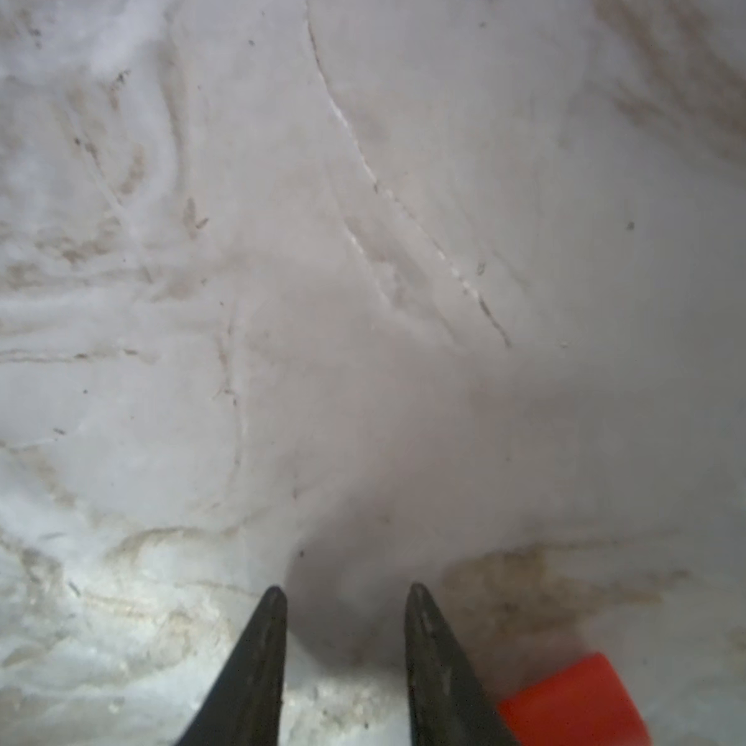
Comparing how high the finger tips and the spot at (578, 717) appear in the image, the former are higher.
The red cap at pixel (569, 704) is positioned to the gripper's right.
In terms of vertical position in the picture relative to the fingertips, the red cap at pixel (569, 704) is further down.
